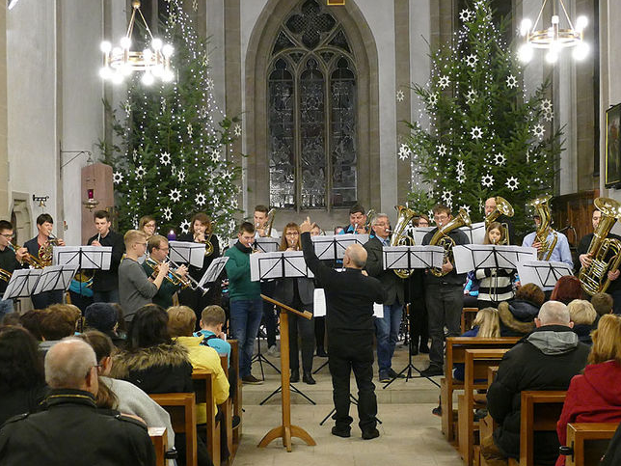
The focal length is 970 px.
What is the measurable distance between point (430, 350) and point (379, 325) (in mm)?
626

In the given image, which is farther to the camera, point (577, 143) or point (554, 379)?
point (577, 143)

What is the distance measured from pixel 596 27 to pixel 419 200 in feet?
12.9

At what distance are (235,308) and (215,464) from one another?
3669 millimetres

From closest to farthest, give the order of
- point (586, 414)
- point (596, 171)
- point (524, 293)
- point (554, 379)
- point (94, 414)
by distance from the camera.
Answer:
point (94, 414) < point (586, 414) < point (554, 379) < point (524, 293) < point (596, 171)

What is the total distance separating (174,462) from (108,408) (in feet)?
3.17

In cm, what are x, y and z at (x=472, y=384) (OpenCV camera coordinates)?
(117, 109, 698)

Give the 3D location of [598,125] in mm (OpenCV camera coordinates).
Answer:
(4727, -1757, 16008)

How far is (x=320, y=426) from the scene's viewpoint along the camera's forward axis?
8209mm

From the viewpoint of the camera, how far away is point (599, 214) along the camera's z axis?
951 centimetres

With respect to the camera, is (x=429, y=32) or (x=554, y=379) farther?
(x=429, y=32)

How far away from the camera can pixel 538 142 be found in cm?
1675

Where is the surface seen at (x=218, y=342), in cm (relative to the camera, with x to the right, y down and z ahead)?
(-63, 75, 658)

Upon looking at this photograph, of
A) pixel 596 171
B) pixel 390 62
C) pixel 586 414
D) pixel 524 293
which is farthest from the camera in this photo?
pixel 390 62

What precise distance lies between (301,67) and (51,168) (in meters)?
7.31

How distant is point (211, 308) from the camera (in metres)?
6.80

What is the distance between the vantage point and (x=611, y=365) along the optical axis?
4.44 meters

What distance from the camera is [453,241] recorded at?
997 centimetres

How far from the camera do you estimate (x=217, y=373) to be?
601 cm

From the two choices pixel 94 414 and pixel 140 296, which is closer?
pixel 94 414

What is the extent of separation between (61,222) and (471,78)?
6833mm

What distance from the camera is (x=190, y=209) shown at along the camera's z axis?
51.3 ft

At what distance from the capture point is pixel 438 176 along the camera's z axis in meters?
15.5
